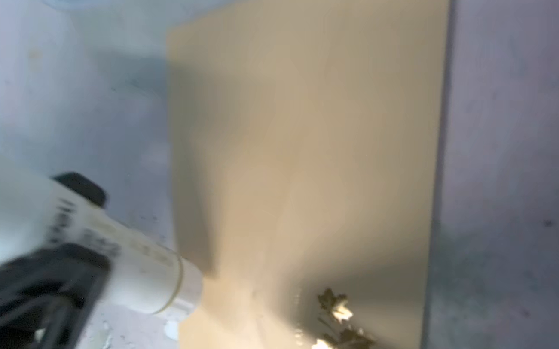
> Which one's nearer, pixel (555, 346) or pixel (208, 163)?
pixel (555, 346)
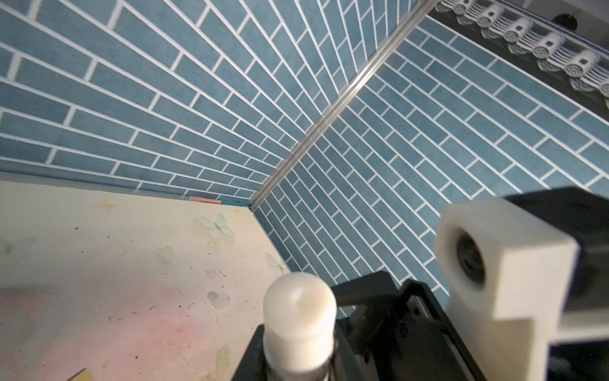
> Which one's nearer, pixel (174, 254) or pixel (107, 103)?
pixel (107, 103)
